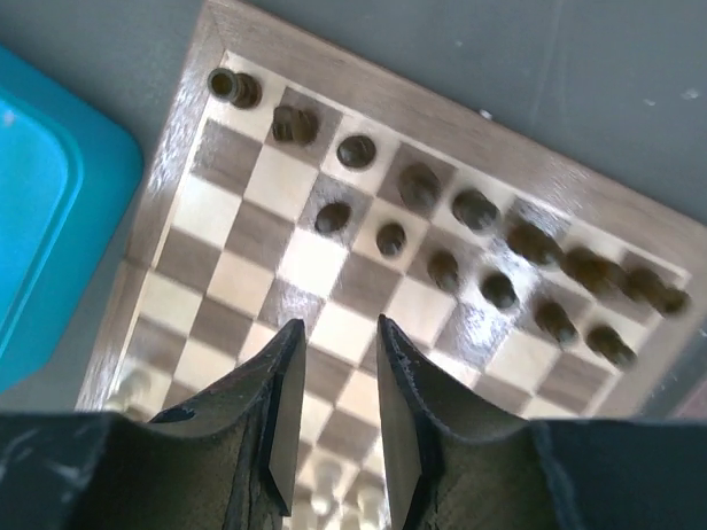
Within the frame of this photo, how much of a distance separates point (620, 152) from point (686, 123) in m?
0.034

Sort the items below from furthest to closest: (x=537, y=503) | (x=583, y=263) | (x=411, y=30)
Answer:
(x=411, y=30) > (x=583, y=263) > (x=537, y=503)

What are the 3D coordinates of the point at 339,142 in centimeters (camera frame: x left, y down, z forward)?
(0.7, -6.0, 21.9)

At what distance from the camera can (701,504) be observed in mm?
31

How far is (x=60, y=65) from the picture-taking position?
0.248 metres

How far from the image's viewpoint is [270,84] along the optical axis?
216mm

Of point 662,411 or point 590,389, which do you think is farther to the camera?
point 662,411

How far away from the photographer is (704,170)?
22.9 cm

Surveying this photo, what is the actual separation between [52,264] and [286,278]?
119mm

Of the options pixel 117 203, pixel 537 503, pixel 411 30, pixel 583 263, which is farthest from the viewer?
pixel 117 203

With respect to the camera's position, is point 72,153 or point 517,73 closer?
point 72,153

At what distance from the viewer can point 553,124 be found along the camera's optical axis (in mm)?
231

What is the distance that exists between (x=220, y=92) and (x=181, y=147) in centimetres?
5.1

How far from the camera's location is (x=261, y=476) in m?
0.072

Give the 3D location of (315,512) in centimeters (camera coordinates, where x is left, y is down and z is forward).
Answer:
(2.4, 15.4, 27.8)

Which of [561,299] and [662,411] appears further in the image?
[662,411]

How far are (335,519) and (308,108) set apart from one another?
24.2 cm

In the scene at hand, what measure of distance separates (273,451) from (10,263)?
0.932 ft

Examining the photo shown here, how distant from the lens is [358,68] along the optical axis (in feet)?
0.689

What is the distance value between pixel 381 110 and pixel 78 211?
156 millimetres

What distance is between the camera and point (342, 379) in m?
0.251

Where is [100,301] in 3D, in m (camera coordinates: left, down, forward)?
(0.161, 0.023, 0.283)

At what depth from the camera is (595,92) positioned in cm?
22.5
